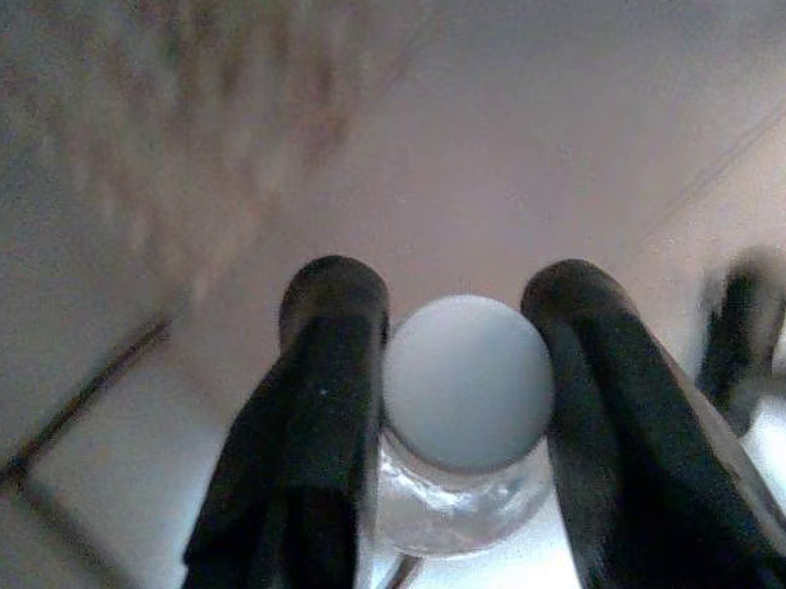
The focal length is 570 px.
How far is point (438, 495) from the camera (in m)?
0.101
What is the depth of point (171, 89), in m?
0.680
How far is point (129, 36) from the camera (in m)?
0.683
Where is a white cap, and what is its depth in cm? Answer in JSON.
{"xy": [467, 372], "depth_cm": 8.1}
